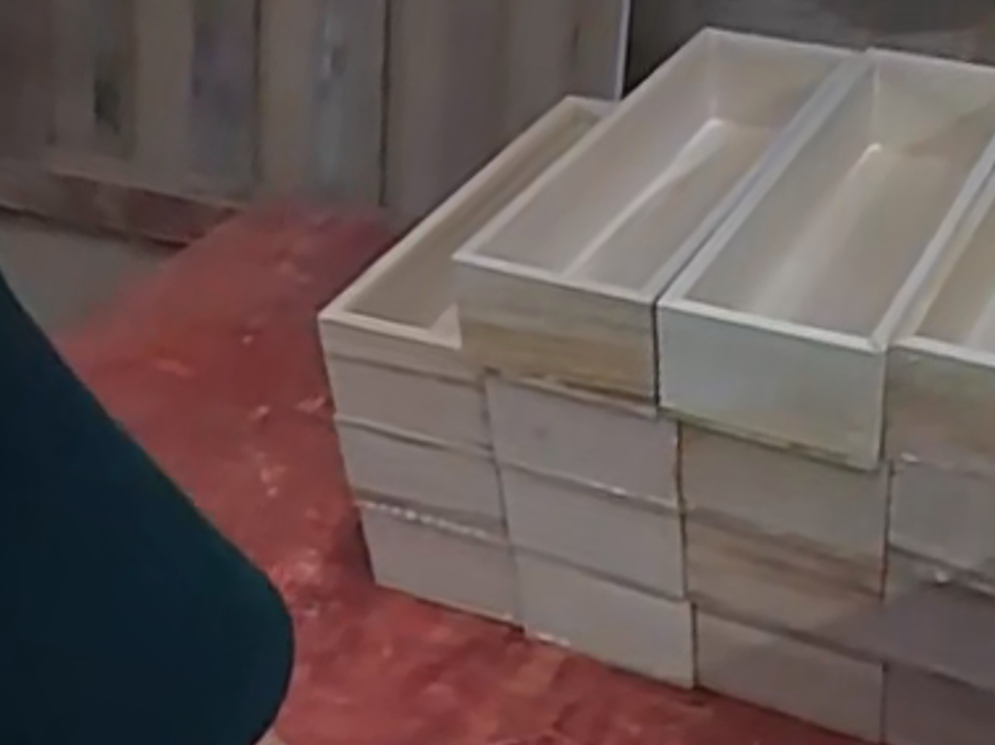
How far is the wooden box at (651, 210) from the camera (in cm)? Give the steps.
Opposite edges: (727, 31), (524, 375)
Physical size ~ 21.1 cm
Size in the image = sqrt((727 - 524)**2 + (375 - 31)**2) = 399 px
Focal length ~ 1480 px
Depth = focal length * physical size / size in the image = 1480 * 21.1 / 399 = 78.3 cm
